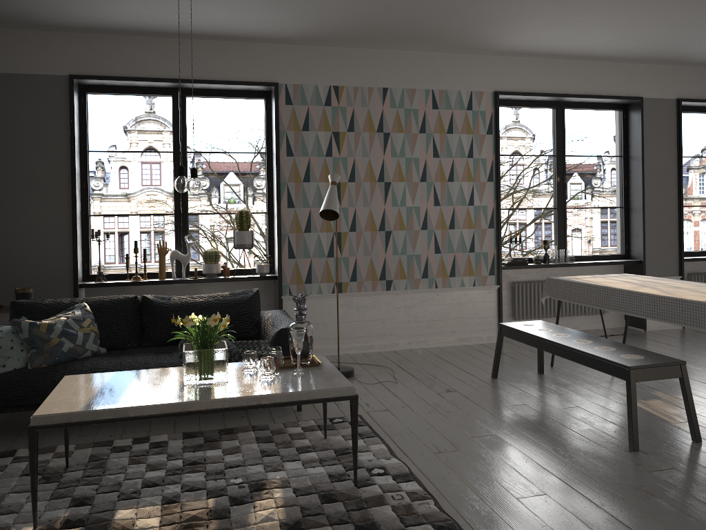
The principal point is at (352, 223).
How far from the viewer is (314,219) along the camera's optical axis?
591 cm

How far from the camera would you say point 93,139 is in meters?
34.1

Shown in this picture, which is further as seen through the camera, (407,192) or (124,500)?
(407,192)

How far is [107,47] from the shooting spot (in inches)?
214

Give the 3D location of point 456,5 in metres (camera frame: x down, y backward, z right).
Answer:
(-1.73, -4.84, 0.82)

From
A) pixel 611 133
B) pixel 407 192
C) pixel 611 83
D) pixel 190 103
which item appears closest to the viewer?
pixel 407 192

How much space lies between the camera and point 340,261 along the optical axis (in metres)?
5.98

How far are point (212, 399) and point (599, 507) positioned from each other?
1.82 metres

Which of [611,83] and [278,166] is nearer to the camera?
[278,166]

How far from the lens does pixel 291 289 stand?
585 centimetres

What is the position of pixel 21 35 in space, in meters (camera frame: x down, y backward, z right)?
(-1.61, -5.25, -2.85)

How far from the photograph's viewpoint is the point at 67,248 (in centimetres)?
535

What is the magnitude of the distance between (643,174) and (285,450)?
5.29 meters

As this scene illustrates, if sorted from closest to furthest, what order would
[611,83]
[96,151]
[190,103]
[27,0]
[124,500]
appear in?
1. [124,500]
2. [27,0]
3. [96,151]
4. [611,83]
5. [190,103]

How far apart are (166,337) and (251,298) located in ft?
2.23

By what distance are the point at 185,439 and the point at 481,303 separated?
3611mm

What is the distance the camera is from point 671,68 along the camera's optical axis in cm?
696

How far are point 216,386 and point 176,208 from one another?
3.08 metres

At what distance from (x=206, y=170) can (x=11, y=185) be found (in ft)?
102

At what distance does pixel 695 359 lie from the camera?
5.49m

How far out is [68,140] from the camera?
17.5ft

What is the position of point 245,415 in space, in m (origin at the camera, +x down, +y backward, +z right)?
(1.31, -4.14, -0.73)

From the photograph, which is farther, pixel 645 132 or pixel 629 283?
pixel 645 132
